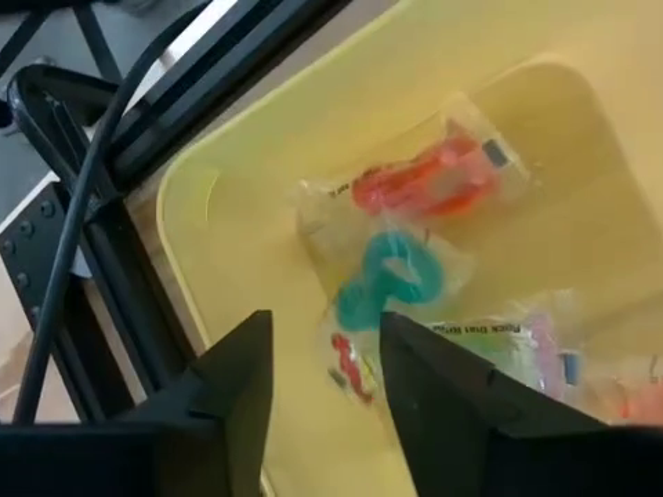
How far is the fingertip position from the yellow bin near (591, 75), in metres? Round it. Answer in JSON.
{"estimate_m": 0.11}
